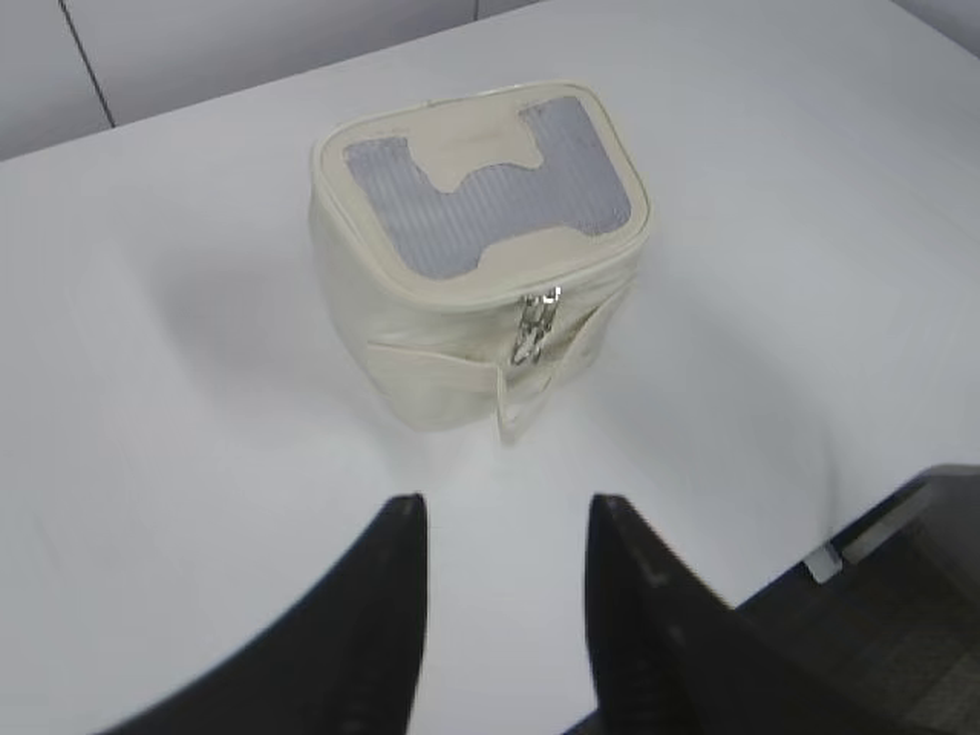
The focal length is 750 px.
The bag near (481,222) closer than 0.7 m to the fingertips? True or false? true
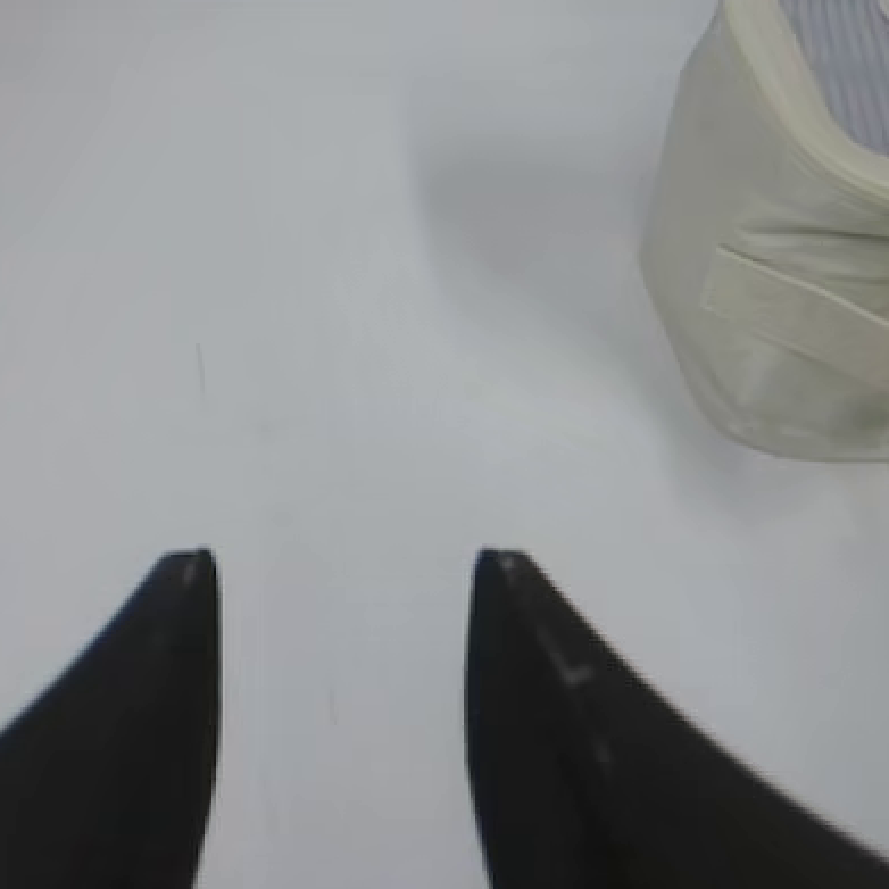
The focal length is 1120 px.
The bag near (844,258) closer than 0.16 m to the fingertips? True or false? false
